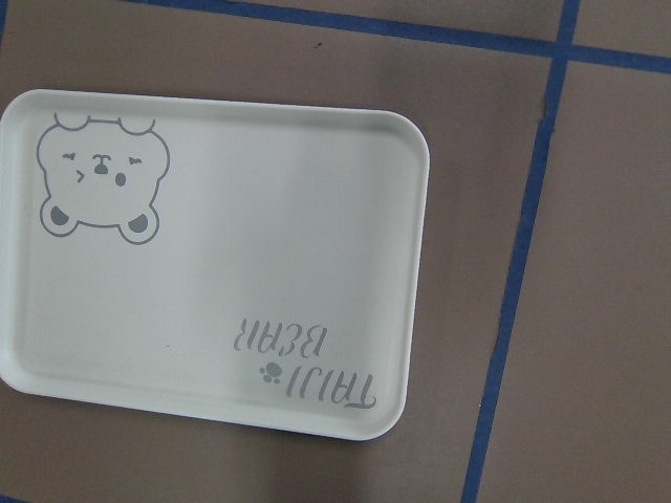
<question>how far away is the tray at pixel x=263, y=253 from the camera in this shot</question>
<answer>34.2 centimetres</answer>
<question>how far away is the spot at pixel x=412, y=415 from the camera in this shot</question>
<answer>33.7 centimetres</answer>
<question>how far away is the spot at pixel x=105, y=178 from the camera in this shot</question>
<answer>35.2 centimetres</answer>
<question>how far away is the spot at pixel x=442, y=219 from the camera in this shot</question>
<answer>32.7 centimetres</answer>
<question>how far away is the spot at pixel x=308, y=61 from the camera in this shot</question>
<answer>33.3 centimetres</answer>
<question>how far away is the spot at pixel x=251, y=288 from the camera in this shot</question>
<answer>34.5 centimetres</answer>
